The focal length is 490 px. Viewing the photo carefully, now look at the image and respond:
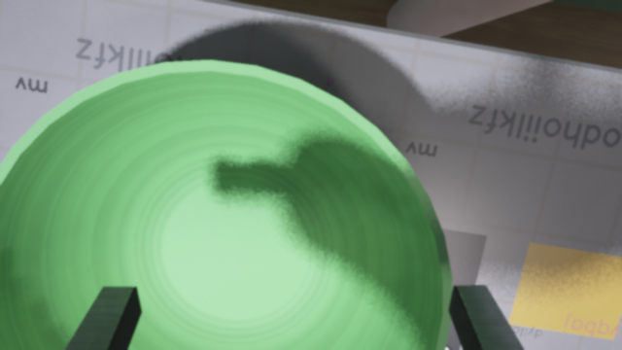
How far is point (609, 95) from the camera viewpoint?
19.6 cm

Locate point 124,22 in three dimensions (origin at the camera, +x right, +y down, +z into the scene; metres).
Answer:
(-0.072, -0.059, 0.190)

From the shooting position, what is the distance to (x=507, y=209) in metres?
0.205

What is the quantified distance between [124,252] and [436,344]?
4.92 inches

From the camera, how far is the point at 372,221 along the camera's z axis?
0.599 ft

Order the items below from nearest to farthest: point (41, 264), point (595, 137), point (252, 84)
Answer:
point (252, 84)
point (41, 264)
point (595, 137)

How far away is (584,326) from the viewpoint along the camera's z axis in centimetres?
21.6

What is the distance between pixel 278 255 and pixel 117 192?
0.223ft

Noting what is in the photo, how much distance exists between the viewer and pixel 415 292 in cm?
17.0

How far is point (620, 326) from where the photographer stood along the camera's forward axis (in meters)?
0.216

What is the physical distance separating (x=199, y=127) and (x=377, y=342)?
104 millimetres

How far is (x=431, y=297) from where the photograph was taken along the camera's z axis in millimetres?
160

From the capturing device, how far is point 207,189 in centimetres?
19.7

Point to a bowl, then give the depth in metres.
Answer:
[219,219], 0.199 metres

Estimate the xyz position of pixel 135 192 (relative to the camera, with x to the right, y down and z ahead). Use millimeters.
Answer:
(-69, 7, 191)

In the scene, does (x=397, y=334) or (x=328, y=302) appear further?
(x=328, y=302)

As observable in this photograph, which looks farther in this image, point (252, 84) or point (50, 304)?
point (50, 304)

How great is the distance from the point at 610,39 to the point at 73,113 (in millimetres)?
1069
